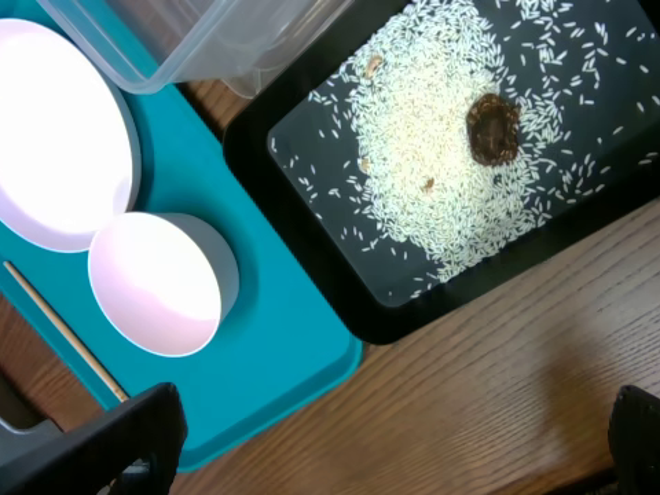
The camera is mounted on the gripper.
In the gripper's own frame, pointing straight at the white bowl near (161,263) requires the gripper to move down.
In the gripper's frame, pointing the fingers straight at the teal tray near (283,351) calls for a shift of 0.10 metres left and 0.18 metres down.
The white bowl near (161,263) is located 0.35 metres from the end effector's fingertips.
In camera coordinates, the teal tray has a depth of 0.39 metres.
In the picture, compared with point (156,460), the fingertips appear higher.
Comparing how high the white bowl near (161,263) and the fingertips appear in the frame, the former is higher.
